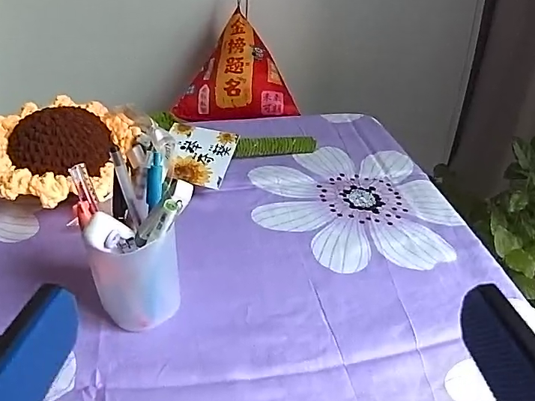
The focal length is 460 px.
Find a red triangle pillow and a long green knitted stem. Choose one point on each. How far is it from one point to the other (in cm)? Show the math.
Red triangle pillow: at (240, 76), depth ≈ 73.0 cm
Long green knitted stem: at (273, 148), depth ≈ 60.6 cm
Difference in the image plane ≈ 12.9 cm
Depth difference = 73.0 − 60.6 = 12.4 cm
Distance = √(difference in the image plane² + depth difference²) = √(12.9² + 12.4²) = 17.9 cm
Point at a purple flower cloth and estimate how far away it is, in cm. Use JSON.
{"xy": [273, 342], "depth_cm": 36.1}
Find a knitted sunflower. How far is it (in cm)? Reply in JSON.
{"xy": [60, 144], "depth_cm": 47.4}
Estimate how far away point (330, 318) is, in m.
0.387
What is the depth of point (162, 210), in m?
0.318
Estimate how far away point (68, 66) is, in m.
0.774
